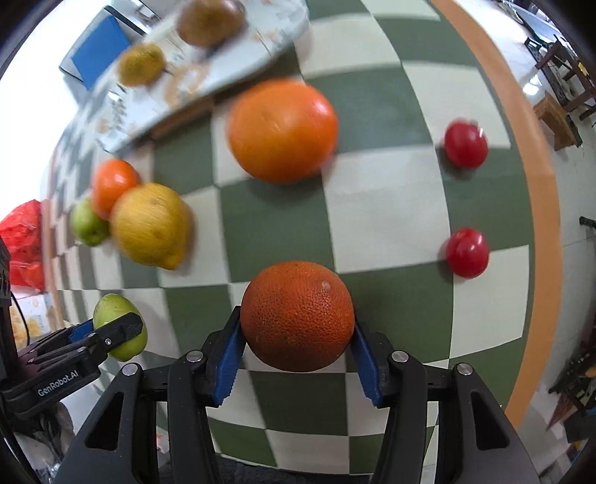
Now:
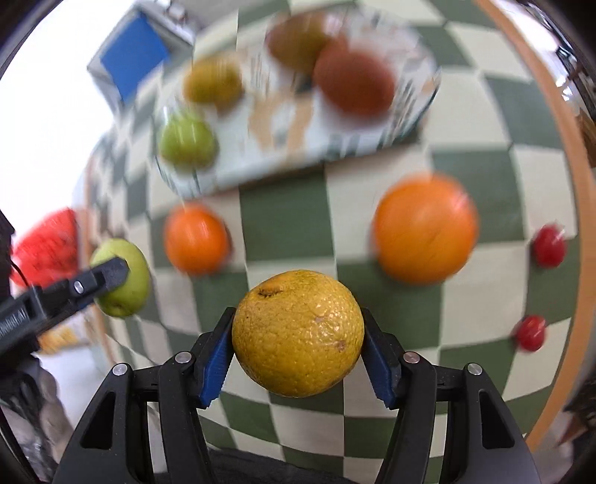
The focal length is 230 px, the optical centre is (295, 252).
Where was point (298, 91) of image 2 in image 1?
[203, 59]
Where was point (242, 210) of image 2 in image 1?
[155, 159]
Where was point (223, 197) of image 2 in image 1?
[141, 155]
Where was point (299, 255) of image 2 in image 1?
[189, 188]
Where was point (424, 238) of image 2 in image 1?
[260, 122]
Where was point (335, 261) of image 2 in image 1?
[217, 186]
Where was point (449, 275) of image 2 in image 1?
[304, 160]
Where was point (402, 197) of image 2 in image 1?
[247, 100]
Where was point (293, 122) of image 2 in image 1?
[194, 81]
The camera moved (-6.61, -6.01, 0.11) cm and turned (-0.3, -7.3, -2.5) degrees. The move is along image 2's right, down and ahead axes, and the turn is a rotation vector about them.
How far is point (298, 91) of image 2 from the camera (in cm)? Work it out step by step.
Same point in image 1: (203, 59)
Lens distortion: too large to triangulate
Estimated depth ~ 16.2 cm
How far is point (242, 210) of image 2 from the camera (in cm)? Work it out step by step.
Same point in image 1: (155, 159)
Lens distortion: too large to triangulate
Estimated depth ~ 19.9 cm
